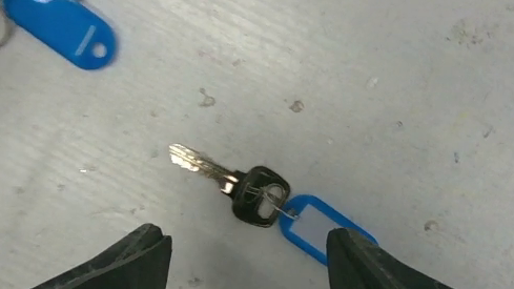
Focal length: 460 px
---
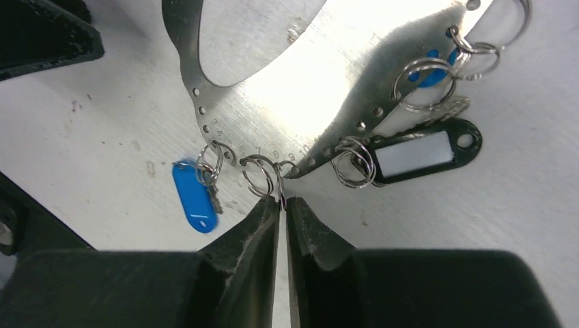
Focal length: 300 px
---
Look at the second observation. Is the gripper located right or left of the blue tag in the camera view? right
